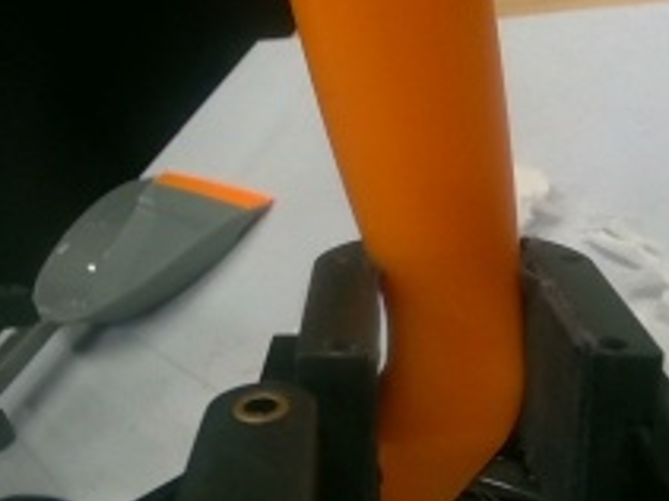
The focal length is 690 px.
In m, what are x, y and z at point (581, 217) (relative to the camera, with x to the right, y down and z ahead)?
(0.111, -0.015, 0.300)

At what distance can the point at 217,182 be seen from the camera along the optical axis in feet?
1.748

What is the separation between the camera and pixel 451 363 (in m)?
0.093

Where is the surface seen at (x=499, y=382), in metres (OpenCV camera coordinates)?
(0.023, 0.018, 0.094)

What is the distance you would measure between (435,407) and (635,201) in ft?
0.752

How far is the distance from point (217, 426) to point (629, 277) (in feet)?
0.770

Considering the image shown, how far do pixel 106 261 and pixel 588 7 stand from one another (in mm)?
396

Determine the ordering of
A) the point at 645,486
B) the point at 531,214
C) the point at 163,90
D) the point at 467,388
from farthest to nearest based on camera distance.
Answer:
the point at 163,90
the point at 531,214
the point at 467,388
the point at 645,486

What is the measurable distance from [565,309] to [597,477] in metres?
0.020

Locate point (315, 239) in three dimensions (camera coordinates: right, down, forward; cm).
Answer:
(-1.0, -0.6, 41.5)

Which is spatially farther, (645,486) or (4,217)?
(4,217)

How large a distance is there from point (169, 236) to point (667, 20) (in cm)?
36.1

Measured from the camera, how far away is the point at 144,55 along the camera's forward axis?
88.2 centimetres

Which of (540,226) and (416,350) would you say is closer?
(416,350)

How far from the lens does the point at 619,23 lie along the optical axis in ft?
1.217

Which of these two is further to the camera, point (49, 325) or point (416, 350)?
point (49, 325)

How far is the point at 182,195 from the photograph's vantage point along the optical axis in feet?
1.807

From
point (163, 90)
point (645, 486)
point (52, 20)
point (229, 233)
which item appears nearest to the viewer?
point (645, 486)

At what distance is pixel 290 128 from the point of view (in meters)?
0.527

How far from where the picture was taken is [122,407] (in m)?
0.422

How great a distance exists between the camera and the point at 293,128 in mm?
524

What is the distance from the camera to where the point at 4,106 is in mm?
807

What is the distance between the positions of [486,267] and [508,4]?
446 millimetres
